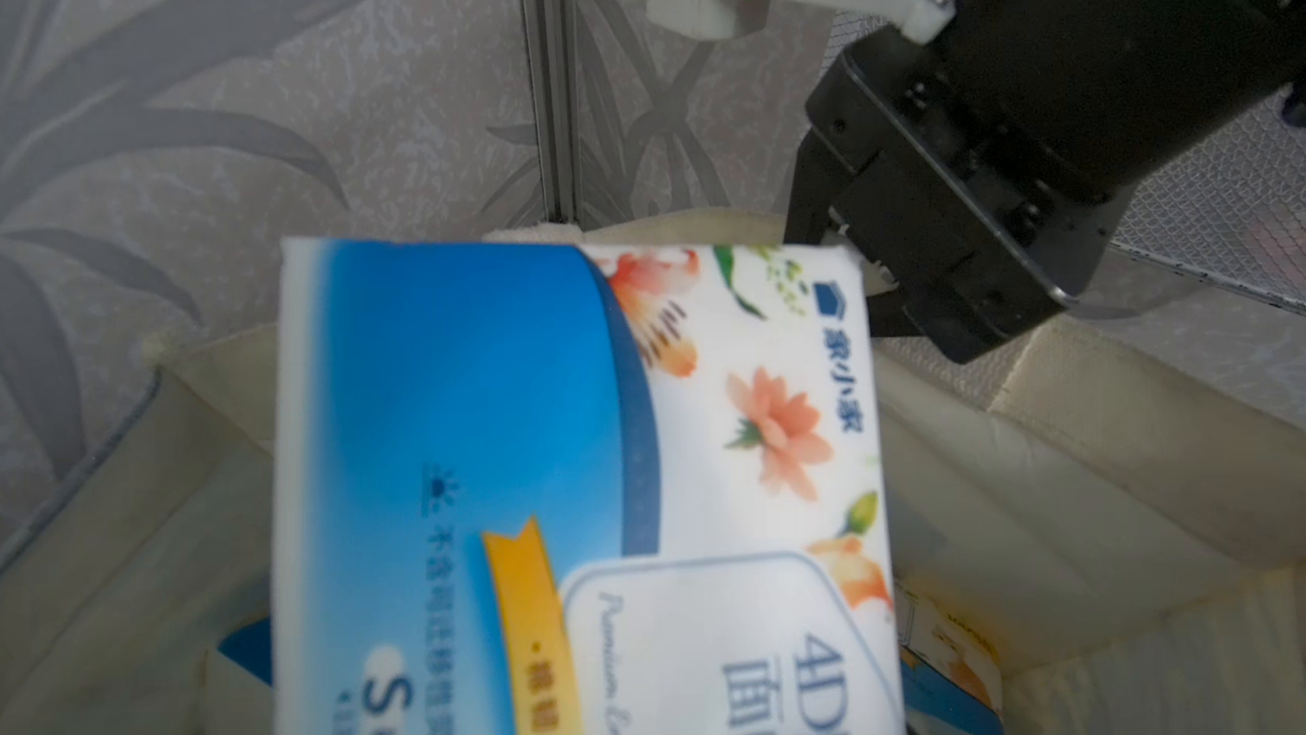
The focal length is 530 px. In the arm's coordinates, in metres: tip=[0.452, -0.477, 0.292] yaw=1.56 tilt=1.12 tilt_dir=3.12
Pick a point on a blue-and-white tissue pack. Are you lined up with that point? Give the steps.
Blue-and-white tissue pack: at (586, 545)
Spot straight below the gripper: (626, 700)
Offset right in the picture ≈ -0.006 m
Offset up in the picture ≈ 0.006 m
Picture right, in the arm's axes = (cos(yaw), sin(yaw)) = (cos(1.56), sin(1.56)) = (0.011, 1.000)
Picture up, in the arm's axes = (-sin(yaw), cos(yaw)) = (-1.000, 0.011)
Move = offset right × picture right + offset up × picture up = -0.006 × (0.011, 1.000) + 0.006 × (-1.000, 0.011) = (-0.006, -0.006) m
Goal = tip + move = (0.452, -0.477) + (-0.006, -0.006) = (0.446, -0.483) m
Distance to move = √((-0.006)² + (-0.006)²) = 0.008 m
Lined up (within 0.02 m)? 0.008 < 0.02, so yes
